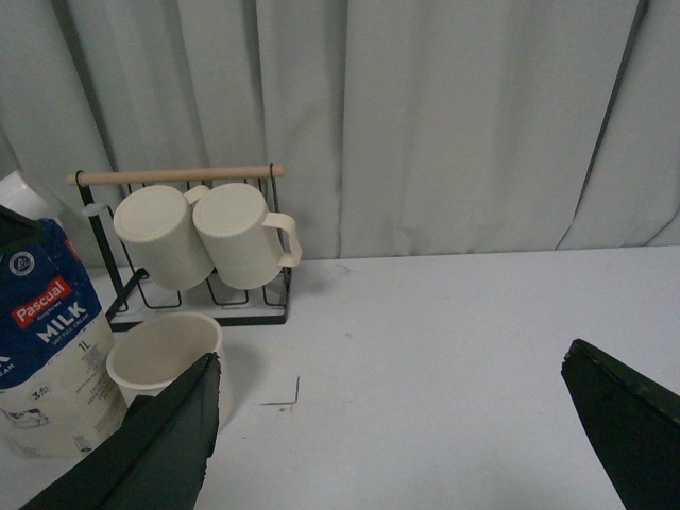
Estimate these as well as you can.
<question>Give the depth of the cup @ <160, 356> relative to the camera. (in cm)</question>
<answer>About 40.2 cm.</answer>
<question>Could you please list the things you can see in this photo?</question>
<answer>I can see a milk carton, three cups, a rack with a wooden bar, a white table, a pale curtain and dark gripper fingers.</answer>
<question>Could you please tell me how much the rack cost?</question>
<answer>Sorry, the photo can't tell me that.</answer>
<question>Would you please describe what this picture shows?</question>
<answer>A robot's gripper is over a white table with a milk carton, a cup and a rack holding two more cups on the left, in front of a pale curtain.</answer>
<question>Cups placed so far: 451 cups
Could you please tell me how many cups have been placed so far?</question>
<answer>451 cups</answer>
